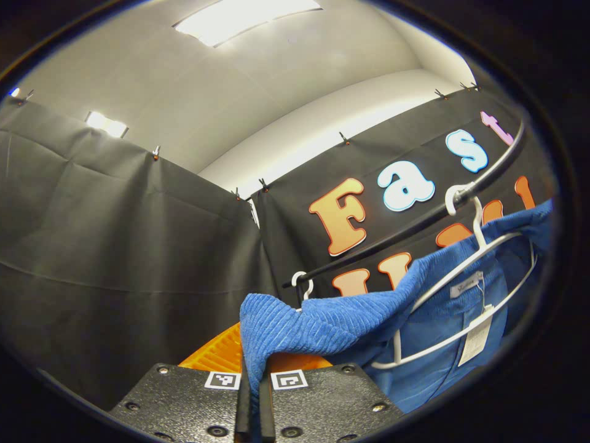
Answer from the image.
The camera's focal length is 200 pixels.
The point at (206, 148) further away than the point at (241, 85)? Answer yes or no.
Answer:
yes
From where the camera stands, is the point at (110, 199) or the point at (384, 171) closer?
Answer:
the point at (110, 199)
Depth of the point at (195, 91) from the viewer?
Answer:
approximately 1286 millimeters
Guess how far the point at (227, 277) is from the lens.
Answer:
approximately 665 millimeters
